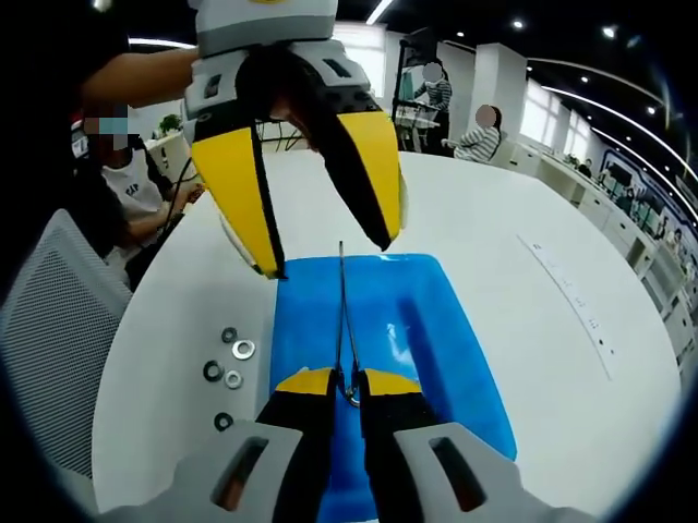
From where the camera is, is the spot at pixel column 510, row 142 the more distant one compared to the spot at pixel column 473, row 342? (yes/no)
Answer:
Yes.
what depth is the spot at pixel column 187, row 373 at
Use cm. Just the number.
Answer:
13.9
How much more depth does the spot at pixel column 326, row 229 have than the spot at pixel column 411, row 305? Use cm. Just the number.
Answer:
9.7
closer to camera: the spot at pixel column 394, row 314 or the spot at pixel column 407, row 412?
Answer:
spot at pixel column 407, row 412
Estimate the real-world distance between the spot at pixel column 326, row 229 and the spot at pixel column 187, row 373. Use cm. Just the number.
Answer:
23.2
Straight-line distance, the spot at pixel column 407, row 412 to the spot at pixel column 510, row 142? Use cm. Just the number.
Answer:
409.2
